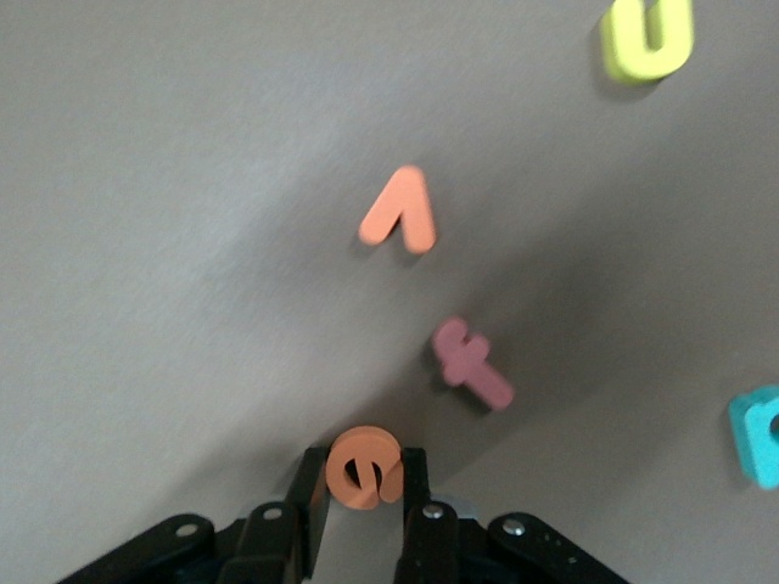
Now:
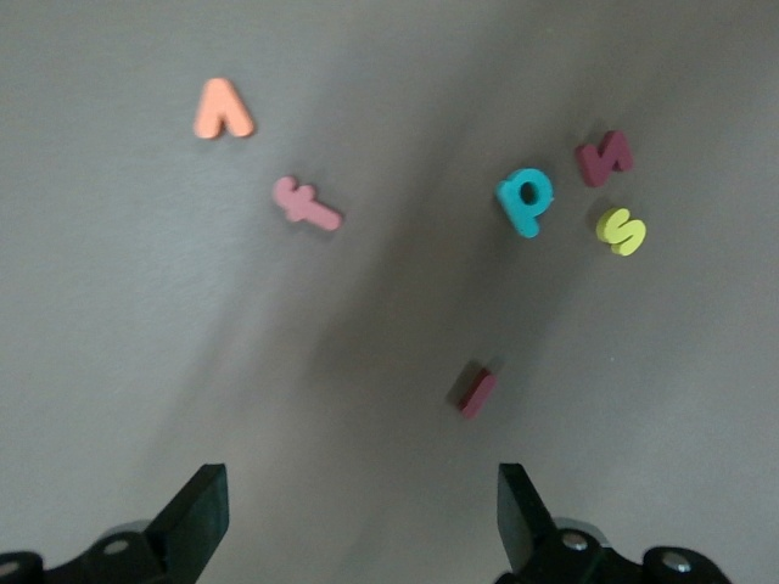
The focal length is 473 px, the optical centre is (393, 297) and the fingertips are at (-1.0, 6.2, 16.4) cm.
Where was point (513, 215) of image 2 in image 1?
[750, 452]
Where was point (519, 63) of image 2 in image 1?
out of view
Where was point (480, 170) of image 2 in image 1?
[717, 374]
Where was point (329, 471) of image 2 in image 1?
out of view
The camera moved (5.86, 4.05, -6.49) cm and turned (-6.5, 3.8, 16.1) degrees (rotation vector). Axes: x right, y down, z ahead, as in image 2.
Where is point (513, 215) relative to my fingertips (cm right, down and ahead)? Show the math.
Match in image 1: (750, 452)
Lens distortion: small
Without the rotation = (750, 452) rotated by (6.5, -3.8, -16.1) degrees = (717, 296)
Parallax in x = 717 − 513 = 204 px
Pixels from centre = 717 − 393 = 324 px
Depth = (focal length × move right − pixels from centre × move ahead) / parallax = (473 × 5.86 − 324 × (-6.49)) / 204 = (2771.78 − (-2102.76)) / 204 = 4874.54 / 204 = 23.9 cm
Right of the camera = (x − centre x) × depth / focal length = (513 − 393) × 23.9 / 473 = 6.1 cm
Down from the camera = (y − centre y) × depth / focal length = (215 − 297) × 23.9 / 473 = -4.1 cm
Offset = (right, down, depth) − fingertips = (6.1, -4.1, 23.9) − (-1.0, 6.2, 16.4) = (7.1, -10.3, 7.5) cm
Is that point where the fingertips would close? no
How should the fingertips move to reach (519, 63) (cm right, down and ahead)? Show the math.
Match in image 1: out of view, so can't triangulate
Depth ≈ 22.7 cm
Right of the camera = (x − centre x) × depth / focal length = (519 − 393) × 22.7 / 473 = 6.0 cm
Down from the camera = (y − centre y) × depth / focal length = (63 − 297) × 22.7 / 473 = -11.2 cm
Offset = (right, down, depth) − fingertips = (6.0, -11.2, 22.7) − (-1.0, 6.2, 16.4) = (7.0, -17.4, 6.3) cm
Is that point where the fingertips would close? no
